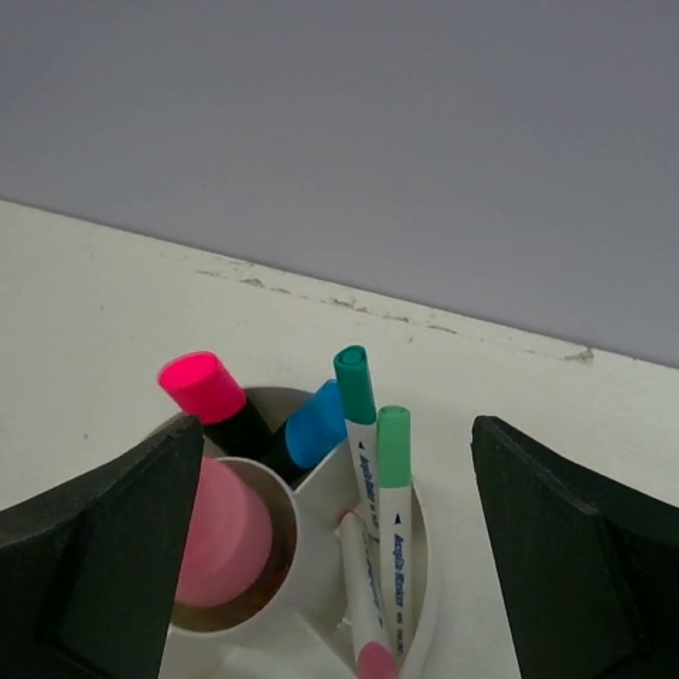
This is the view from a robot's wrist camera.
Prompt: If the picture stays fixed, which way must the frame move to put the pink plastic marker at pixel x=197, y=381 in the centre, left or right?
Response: Left

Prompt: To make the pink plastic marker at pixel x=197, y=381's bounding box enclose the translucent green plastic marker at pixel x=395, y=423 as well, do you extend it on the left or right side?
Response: Right

